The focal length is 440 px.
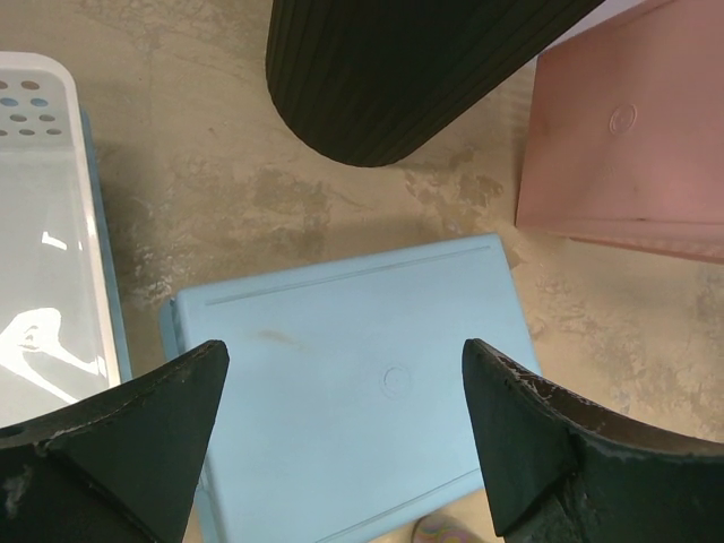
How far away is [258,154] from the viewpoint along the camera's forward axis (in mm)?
406

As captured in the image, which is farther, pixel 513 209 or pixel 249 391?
pixel 513 209

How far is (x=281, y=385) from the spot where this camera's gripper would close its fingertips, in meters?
0.155

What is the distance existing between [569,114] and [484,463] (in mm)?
402

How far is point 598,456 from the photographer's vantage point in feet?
0.209

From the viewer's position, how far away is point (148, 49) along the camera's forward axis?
0.388 metres

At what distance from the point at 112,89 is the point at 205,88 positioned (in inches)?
2.98

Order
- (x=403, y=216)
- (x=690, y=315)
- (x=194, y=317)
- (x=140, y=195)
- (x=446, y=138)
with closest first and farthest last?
1. (x=194, y=317)
2. (x=140, y=195)
3. (x=403, y=216)
4. (x=446, y=138)
5. (x=690, y=315)

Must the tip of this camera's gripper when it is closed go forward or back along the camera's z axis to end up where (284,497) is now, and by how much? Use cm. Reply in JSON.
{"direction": "forward", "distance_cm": 12.6}

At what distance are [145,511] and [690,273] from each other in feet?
2.361

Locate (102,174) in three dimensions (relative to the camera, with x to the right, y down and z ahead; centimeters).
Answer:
(-21.4, -8.1, 35.2)

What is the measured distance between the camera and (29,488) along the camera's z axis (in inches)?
2.37

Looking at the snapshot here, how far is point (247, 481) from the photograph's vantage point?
26.8 cm

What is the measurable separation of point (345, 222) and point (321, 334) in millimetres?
151

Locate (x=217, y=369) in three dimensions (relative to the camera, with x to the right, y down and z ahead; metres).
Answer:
(-0.047, 0.030, 0.138)

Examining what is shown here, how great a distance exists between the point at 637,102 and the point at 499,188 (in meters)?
0.174

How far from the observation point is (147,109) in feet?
1.236

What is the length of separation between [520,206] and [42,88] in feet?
1.446

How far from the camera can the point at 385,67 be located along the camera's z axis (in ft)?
0.956

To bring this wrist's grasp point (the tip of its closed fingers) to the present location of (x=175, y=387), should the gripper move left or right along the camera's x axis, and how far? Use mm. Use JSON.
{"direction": "left", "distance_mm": 39}

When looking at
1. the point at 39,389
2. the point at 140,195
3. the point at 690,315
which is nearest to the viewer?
the point at 39,389

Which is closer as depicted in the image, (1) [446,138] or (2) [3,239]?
(2) [3,239]

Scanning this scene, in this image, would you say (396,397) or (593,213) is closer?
(396,397)

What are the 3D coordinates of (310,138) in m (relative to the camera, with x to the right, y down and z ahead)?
(-0.054, -0.128, 0.412)

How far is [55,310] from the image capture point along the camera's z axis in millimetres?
311

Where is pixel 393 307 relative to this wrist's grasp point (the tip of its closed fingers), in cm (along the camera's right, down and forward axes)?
(2.7, -0.1, 18.2)

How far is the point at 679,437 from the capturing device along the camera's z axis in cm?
7.0
